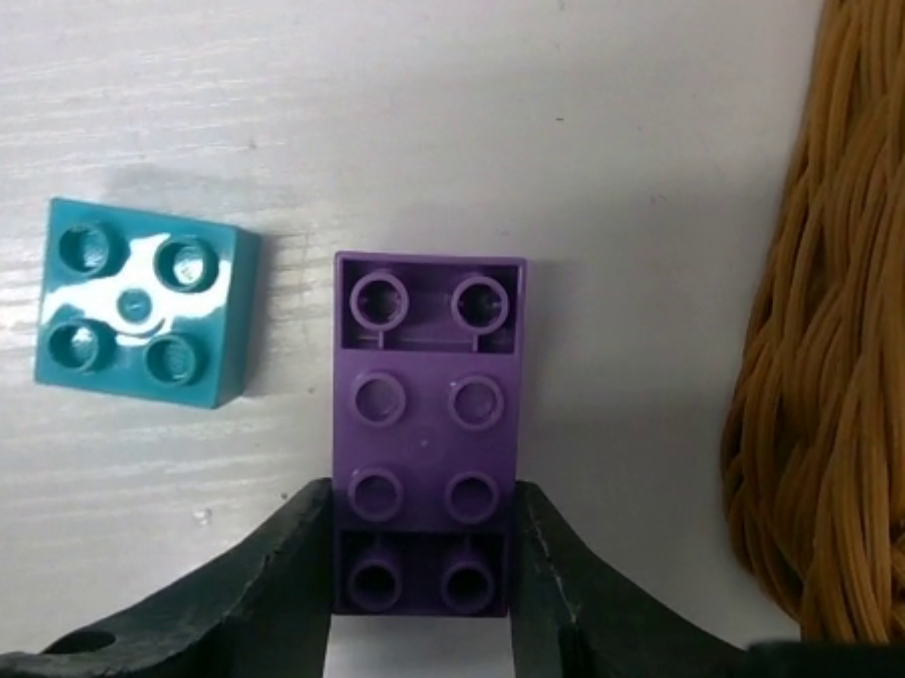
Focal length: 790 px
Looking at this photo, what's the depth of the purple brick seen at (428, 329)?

13.5 centimeters

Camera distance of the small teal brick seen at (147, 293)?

13.2 centimeters

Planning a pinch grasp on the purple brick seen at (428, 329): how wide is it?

3.1 centimeters

